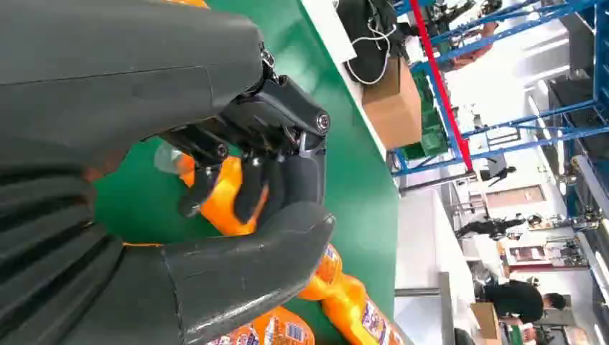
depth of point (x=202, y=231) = 13.8 in
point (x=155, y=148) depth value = 12.7 in
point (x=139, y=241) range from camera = 11.3 in
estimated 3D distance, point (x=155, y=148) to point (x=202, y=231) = 4.1 in
